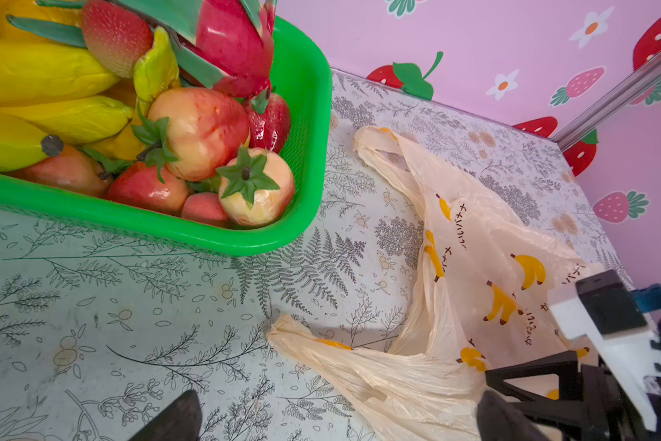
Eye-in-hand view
Hit the apple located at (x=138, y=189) from its left side, as seen in the image: would it move toward the picture's middle?
Answer: Yes.
In the camera image, with column numbers increasing rightward, does the apple have a larger or smaller column number than the gripper?
Answer: Smaller.
To drag the red strawberry located at (x=118, y=38) away from the centre of the photo, which way should it be pulled, left or right?
Answer: Left.
